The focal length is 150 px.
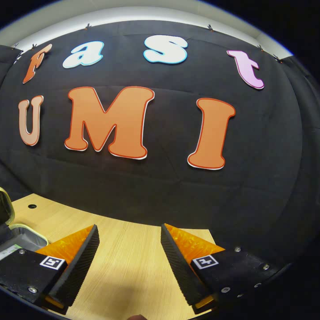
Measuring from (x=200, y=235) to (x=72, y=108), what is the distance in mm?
874

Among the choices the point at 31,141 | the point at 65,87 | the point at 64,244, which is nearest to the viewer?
the point at 64,244

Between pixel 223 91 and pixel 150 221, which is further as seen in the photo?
pixel 150 221

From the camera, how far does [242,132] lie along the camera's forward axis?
0.499 m

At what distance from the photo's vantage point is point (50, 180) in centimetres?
56.5

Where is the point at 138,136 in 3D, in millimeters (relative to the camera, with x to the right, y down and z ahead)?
(-74, -98, 506)

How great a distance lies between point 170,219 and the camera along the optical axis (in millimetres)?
600

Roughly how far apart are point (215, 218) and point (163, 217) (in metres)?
0.254

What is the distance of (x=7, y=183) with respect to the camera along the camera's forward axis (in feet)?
1.743

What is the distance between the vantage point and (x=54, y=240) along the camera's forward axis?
35.3 centimetres

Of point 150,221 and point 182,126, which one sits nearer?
point 182,126

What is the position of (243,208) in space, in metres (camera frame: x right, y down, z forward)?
(0.428, 0.257, 0.579)

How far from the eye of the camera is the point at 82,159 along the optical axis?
53.3cm

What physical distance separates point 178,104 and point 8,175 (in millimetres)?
1132

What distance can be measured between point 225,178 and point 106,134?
20.17 inches

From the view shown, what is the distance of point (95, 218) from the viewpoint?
23.35 inches

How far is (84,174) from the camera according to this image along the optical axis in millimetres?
550
